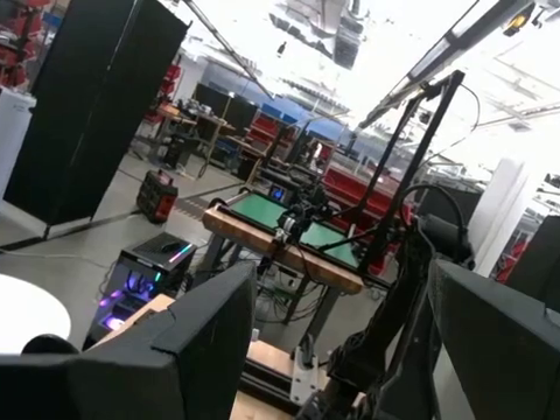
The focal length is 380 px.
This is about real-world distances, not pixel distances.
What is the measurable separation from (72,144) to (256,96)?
3278 mm

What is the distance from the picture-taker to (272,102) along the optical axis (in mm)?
5584

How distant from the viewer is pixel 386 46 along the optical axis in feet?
15.850

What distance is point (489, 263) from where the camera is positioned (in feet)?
14.285

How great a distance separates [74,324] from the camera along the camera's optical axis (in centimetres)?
211.8

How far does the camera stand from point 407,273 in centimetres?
54.0

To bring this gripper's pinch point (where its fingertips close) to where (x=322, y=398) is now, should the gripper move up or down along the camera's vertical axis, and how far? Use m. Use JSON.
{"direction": "down", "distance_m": 0.306}

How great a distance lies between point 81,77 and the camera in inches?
107.28

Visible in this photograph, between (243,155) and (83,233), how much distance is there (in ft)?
9.875

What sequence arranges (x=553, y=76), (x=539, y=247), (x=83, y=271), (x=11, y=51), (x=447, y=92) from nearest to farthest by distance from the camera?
1. (x=447, y=92)
2. (x=83, y=271)
3. (x=539, y=247)
4. (x=553, y=76)
5. (x=11, y=51)

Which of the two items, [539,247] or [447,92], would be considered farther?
[539,247]

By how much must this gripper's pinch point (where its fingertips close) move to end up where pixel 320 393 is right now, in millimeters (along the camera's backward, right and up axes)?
(-555, 52, -307)

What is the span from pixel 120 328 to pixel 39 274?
2.127 meters

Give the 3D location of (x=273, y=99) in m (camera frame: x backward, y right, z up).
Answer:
(-5.560, -0.082, 1.609)

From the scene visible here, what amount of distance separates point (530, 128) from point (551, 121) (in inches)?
14.30

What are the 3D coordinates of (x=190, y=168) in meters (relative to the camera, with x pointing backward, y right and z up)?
(-5.903, -1.341, 0.630)

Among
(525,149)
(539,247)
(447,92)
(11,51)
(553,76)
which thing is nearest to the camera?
(447,92)

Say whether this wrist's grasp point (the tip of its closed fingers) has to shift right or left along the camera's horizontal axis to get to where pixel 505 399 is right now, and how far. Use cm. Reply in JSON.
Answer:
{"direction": "right", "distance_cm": 2.4}

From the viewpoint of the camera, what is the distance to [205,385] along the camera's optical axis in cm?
6.9

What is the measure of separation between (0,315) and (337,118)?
4.853 m

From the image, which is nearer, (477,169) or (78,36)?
(78,36)

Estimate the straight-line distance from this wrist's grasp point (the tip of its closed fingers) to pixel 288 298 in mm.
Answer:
3127

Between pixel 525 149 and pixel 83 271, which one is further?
pixel 525 149

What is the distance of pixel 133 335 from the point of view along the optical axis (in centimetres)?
6.5

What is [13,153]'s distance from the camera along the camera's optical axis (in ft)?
6.962

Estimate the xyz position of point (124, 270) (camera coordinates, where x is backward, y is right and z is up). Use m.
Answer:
(-1.818, -0.718, -0.279)

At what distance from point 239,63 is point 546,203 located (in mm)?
4466
